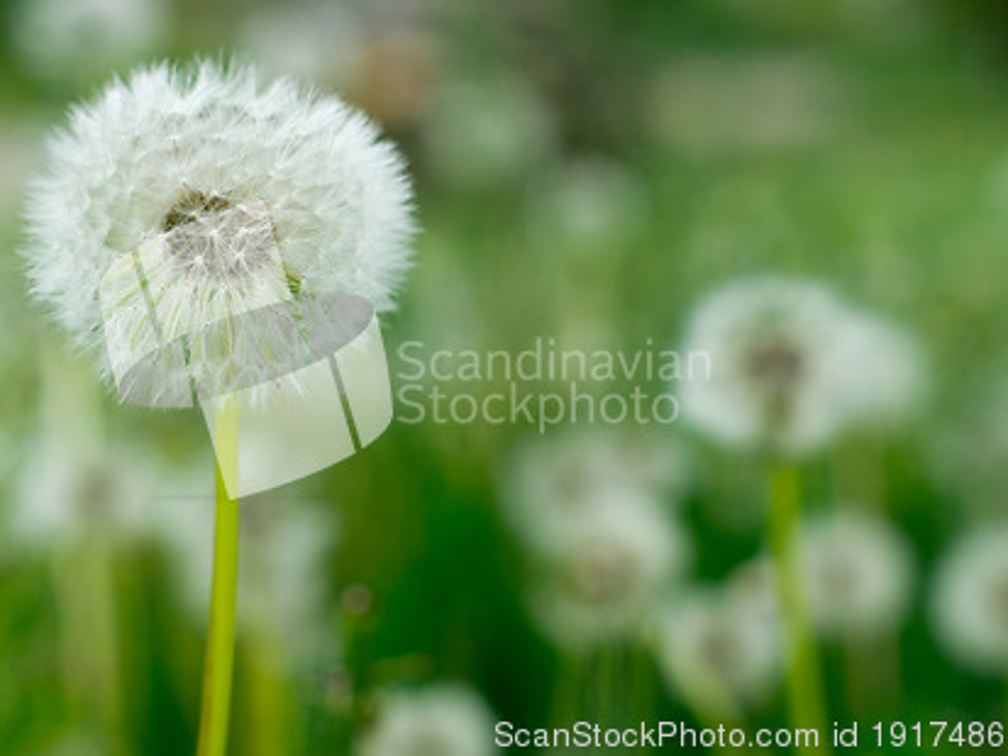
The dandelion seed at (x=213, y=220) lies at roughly 28.2 centimetres from the camera.
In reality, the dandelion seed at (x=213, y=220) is 4.5 centimetres wide.
